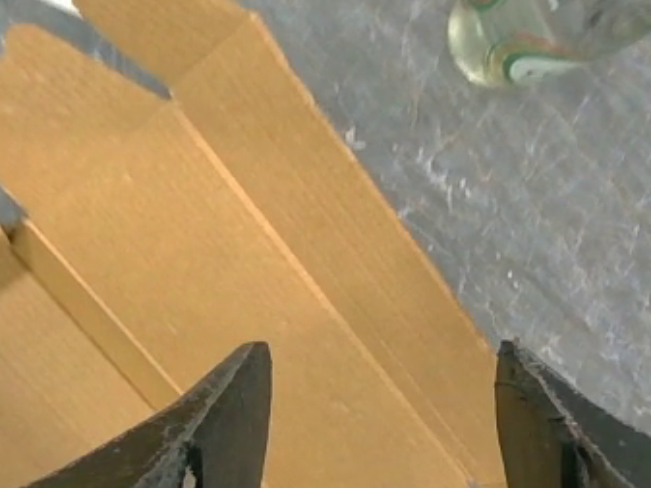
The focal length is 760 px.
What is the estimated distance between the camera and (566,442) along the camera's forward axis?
92 millimetres

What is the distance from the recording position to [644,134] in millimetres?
480

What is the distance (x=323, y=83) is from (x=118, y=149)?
16.3cm

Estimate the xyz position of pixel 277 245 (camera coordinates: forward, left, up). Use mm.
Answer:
(255, 16, -1)

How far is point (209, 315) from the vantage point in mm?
286

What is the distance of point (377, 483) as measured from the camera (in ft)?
0.963

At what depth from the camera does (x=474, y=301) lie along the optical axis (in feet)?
1.397

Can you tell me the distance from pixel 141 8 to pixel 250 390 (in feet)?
0.435

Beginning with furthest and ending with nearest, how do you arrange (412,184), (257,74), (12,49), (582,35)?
(412,184) > (582,35) > (12,49) > (257,74)

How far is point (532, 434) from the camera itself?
11.0 centimetres

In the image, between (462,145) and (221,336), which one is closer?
(221,336)

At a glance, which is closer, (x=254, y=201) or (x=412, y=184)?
(x=254, y=201)

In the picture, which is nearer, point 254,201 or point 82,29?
point 254,201

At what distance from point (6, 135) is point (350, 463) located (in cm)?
17.2

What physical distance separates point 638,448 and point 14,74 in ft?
0.730

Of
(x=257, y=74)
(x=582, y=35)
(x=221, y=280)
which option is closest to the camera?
(x=257, y=74)

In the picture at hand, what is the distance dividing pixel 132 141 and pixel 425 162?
0.201 m

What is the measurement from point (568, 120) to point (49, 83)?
317mm

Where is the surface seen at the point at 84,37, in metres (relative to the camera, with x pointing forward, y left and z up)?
(0.357, 0.109, 0.094)

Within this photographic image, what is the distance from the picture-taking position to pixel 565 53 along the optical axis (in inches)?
13.93

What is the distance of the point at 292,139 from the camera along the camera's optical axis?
22.8cm

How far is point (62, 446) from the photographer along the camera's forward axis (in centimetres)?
34.2

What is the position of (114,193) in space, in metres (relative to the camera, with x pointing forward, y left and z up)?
(0.272, 0.073, 0.017)
